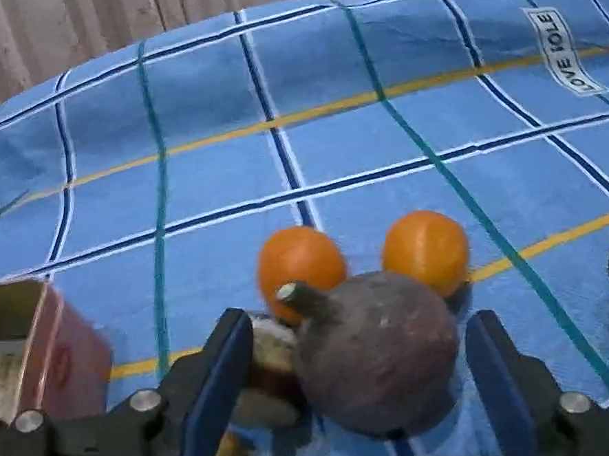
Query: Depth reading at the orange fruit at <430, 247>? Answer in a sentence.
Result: That's 15.0 cm.
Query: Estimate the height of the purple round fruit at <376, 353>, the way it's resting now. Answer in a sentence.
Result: It's 4.7 cm tall.
